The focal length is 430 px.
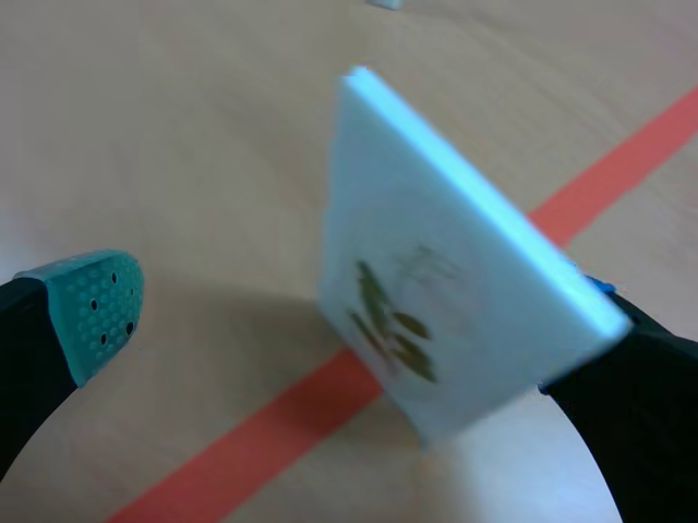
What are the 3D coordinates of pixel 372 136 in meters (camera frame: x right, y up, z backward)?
(0.003, 0.022, -0.075)

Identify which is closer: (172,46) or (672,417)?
(672,417)

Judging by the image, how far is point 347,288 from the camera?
4.85 inches

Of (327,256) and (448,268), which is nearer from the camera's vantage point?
(448,268)

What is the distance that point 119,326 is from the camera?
10.1 centimetres

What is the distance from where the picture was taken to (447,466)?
13.9 cm

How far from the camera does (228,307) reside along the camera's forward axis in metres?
0.160

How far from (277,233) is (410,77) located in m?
0.116

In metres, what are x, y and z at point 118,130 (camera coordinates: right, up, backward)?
(-0.112, 0.061, -0.198)

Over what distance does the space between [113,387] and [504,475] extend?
5.29 inches

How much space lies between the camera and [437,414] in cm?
12.2

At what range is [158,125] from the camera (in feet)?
0.659

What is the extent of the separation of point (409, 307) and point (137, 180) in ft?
0.480

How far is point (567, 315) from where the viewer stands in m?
0.060

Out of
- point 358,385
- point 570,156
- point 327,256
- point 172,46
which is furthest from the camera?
point 172,46

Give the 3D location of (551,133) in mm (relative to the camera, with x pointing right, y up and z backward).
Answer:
(98, 63, -212)

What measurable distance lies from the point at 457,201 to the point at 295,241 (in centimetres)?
11.6

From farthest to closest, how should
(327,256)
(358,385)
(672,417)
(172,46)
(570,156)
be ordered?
(172,46) → (570,156) → (358,385) → (327,256) → (672,417)

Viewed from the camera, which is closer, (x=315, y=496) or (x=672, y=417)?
(x=672, y=417)

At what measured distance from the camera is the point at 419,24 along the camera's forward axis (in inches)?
9.75

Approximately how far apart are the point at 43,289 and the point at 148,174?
122 mm

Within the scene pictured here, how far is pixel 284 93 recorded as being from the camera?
215mm

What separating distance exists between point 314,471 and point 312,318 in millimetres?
52
